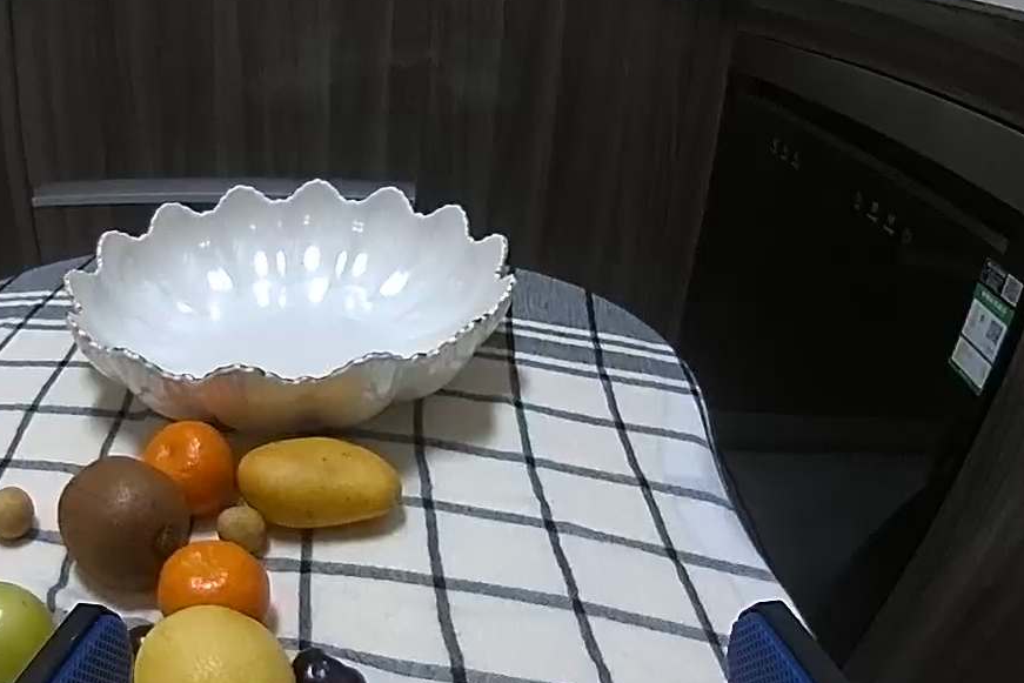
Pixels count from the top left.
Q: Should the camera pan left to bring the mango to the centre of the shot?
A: Yes.
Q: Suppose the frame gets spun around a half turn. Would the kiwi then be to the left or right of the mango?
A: Right.
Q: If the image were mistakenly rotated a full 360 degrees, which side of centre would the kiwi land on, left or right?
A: Left.
